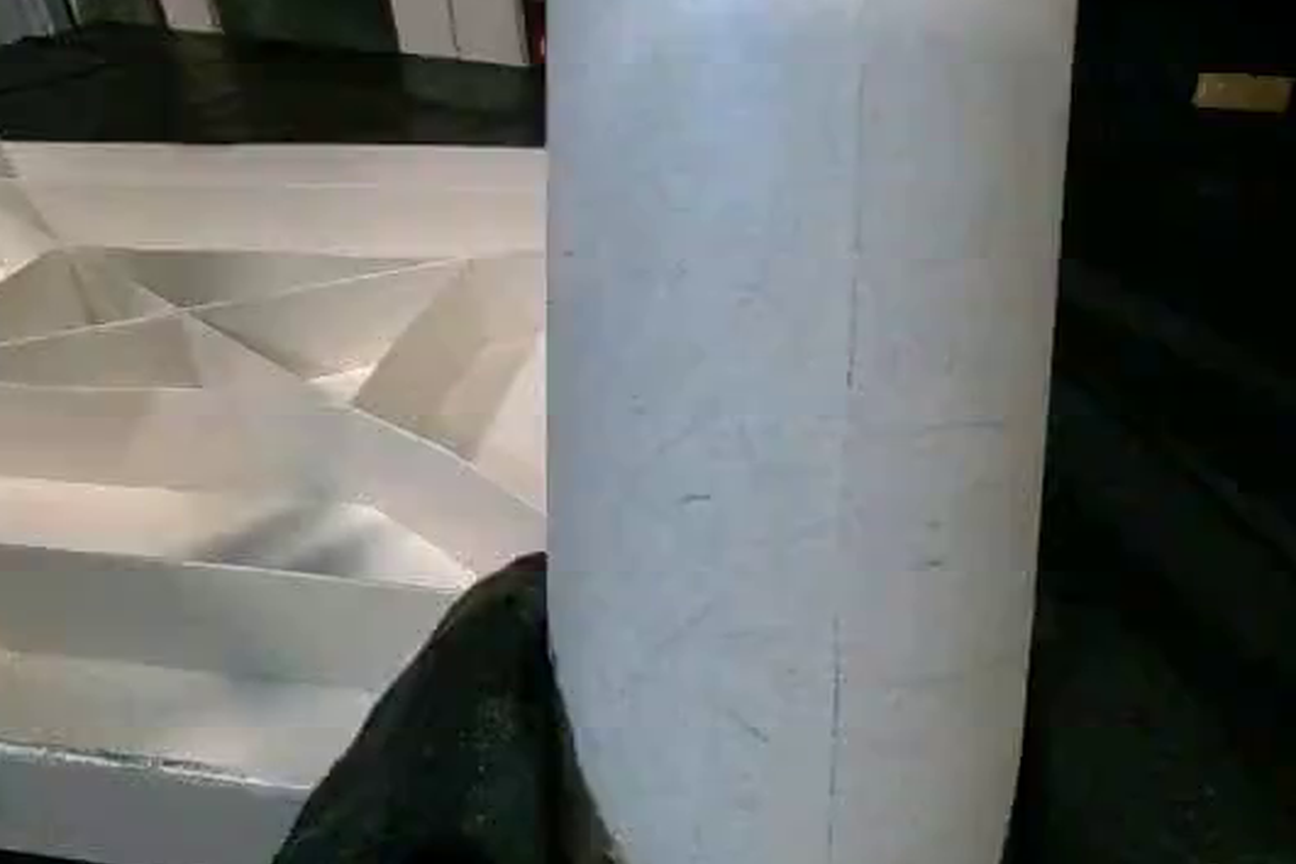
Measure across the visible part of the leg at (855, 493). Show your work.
Physical span ≈ 3.8 cm
Opposite edges: (550, 493), (1040, 493)
Span in the image = 1040 - 550 = 490 px
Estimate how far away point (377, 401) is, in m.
0.268
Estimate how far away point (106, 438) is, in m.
0.258
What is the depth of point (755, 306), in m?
0.062
